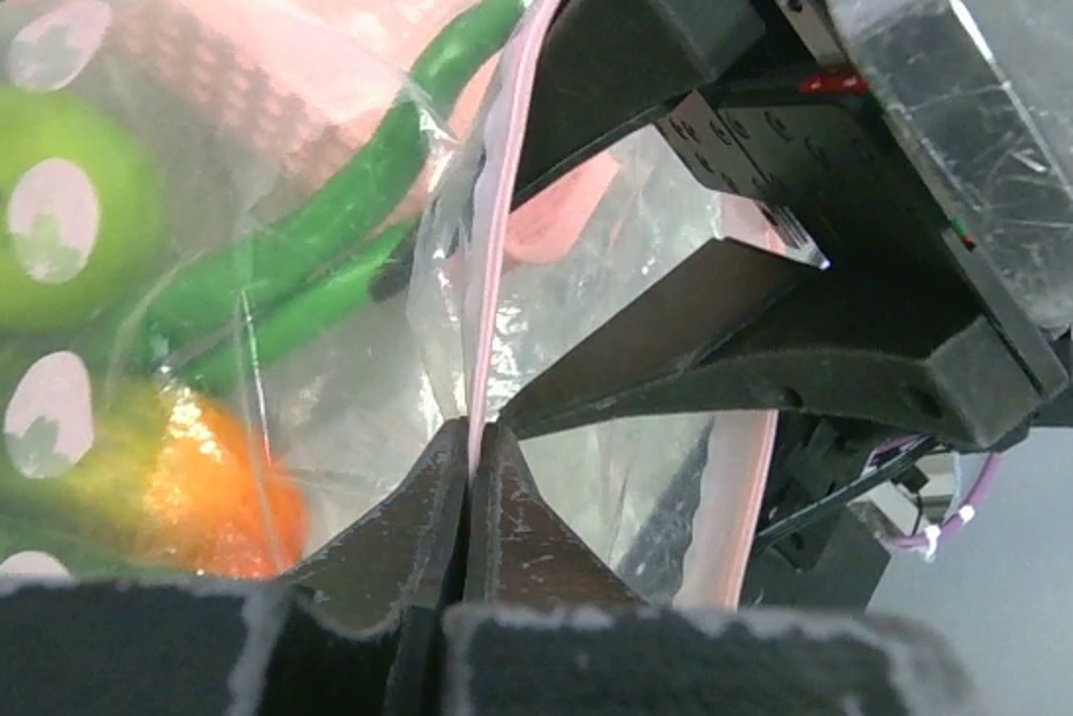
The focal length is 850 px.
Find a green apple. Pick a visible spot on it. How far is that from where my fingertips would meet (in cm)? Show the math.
Where the fingertips would meet: pixel (482, 442), depth ≈ 14.9 cm
Green apple: pixel (14, 185), depth ≈ 23.6 cm
Ahead = object depth − fingertip depth = 23.6 − 14.9 = 8.7 cm
Right of the fingertips ≈ -13.5 cm
Down from the fingertips ≈ -6.2 cm
Total distance = √(ahead² + right² + down²) = √(8.7² + (-13.5)² + (-6.2)²) = 17.2 cm
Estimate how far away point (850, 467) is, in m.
0.45
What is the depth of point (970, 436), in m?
0.13
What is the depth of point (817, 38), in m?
0.12
